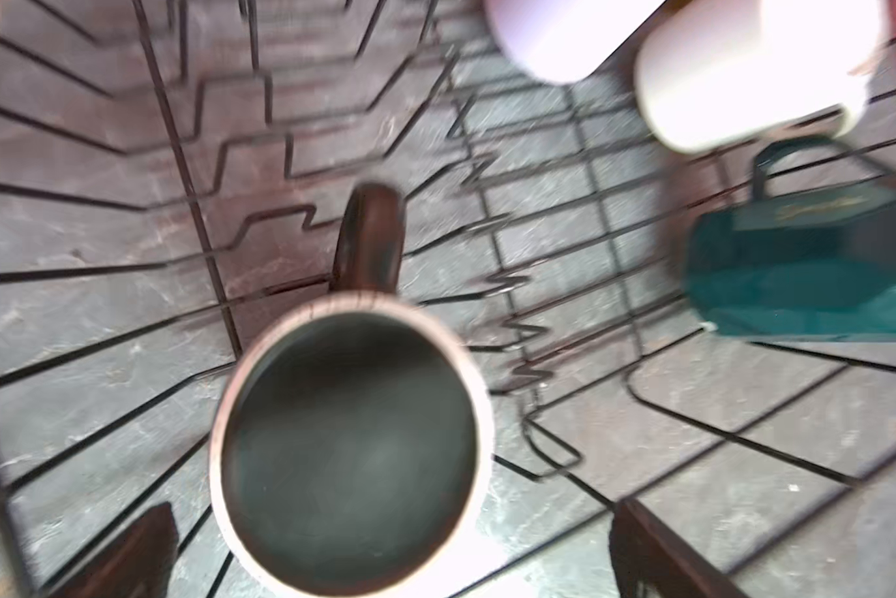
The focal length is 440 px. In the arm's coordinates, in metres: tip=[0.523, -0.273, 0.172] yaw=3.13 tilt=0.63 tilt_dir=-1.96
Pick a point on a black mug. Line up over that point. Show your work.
Black mug: at (351, 456)
Where the gripper would land: (359, 481)
Offset right in the picture ≈ -0.002 m
Offset up in the picture ≈ 0.007 m
Picture right, in the arm's axes = (cos(yaw), sin(yaw)) = (cos(3.13), sin(3.13)) = (-1.000, 0.012)
Picture up, in the arm's axes = (-sin(yaw), cos(yaw)) = (-0.012, -1.000)
Move = offset right * picture right + offset up * picture up = -0.002 * (-1.000, 0.012) + 0.007 * (-0.012, -1.000) = (0.002, -0.007) m
New position = tip + move = (0.523, -0.273) + (0.002, -0.007) = (0.525, -0.280) m
Distance to move = sqrt(0.002^2 + (-0.007)^2) = 0.007 m
Lined up to begin with (within 0.02 m)? 0.007 < 0.02, so yes
